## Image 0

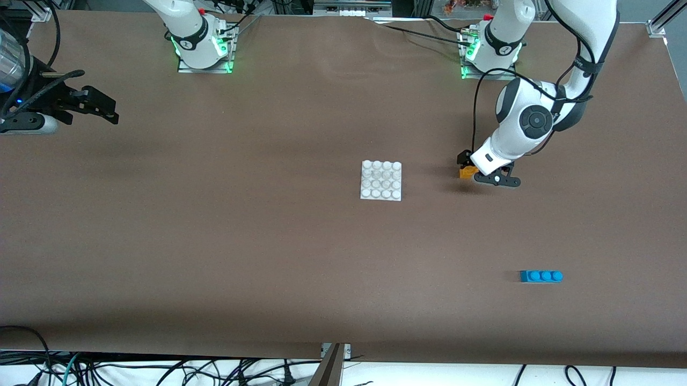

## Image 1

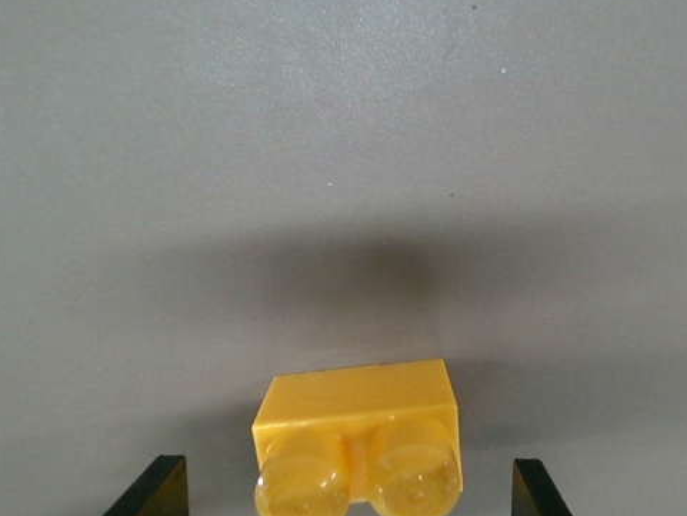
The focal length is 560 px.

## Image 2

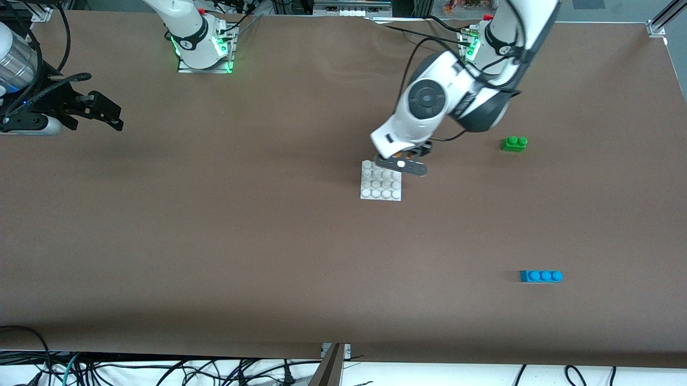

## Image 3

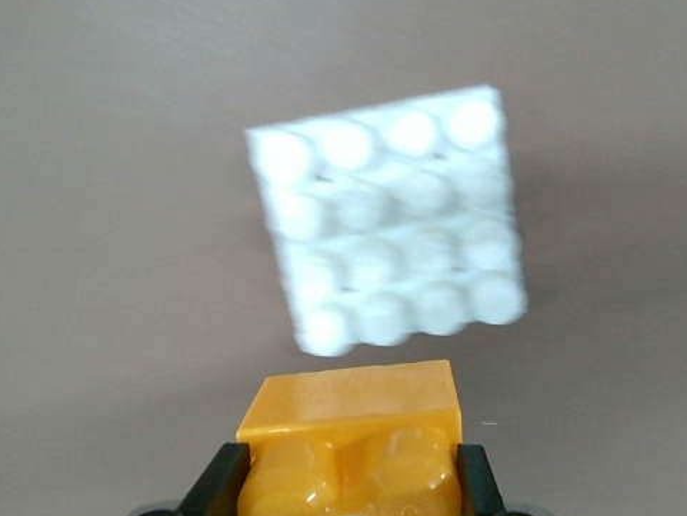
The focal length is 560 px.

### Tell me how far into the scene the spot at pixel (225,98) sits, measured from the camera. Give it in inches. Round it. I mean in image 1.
Approx. 7 inches

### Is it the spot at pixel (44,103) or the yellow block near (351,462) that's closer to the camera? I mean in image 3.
The yellow block near (351,462)

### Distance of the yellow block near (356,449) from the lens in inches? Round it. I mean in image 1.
Approx. 7 inches

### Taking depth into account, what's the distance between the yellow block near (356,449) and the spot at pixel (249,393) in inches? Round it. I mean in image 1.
Approx. 2 inches

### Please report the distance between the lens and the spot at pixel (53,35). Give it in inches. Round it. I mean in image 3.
Approx. 11 inches

